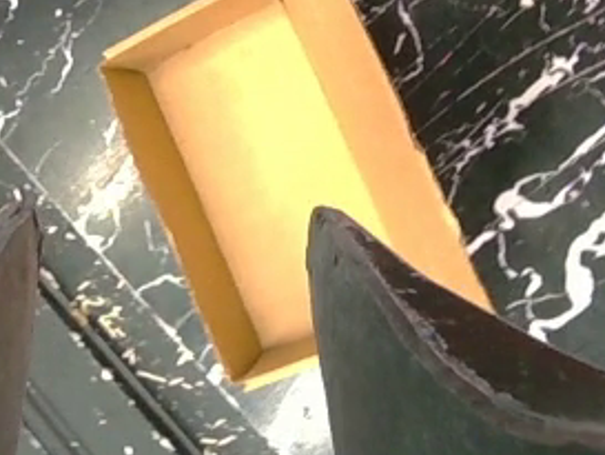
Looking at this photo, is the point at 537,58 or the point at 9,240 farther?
the point at 537,58

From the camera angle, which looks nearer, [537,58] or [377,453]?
[377,453]

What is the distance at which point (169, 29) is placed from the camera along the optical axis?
1.402 feet

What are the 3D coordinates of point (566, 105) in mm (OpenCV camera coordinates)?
(127, -60, 437)

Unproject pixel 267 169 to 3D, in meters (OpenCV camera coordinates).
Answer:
(-0.020, -0.031, 0.466)

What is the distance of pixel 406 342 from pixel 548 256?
1.208ft

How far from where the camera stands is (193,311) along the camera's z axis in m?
0.482

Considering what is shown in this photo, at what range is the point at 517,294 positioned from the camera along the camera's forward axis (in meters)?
0.449

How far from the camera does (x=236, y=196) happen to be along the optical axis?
0.471 metres

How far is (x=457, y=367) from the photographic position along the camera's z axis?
85mm

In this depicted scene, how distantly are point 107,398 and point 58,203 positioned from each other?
114mm

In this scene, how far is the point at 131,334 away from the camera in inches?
19.54

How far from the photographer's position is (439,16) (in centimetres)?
44.5

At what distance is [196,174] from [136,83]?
0.060 metres

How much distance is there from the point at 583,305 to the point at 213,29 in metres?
0.230

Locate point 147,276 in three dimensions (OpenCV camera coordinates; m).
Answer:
(-0.088, 0.027, 0.487)

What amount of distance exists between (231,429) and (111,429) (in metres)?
0.069

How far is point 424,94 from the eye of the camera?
0.450 m

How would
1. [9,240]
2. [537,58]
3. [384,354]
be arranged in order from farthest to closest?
[537,58] → [9,240] → [384,354]

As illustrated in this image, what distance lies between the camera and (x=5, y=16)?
0.493 meters

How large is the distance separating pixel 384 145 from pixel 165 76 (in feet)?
0.678

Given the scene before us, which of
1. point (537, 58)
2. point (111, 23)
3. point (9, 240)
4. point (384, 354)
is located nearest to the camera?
point (384, 354)
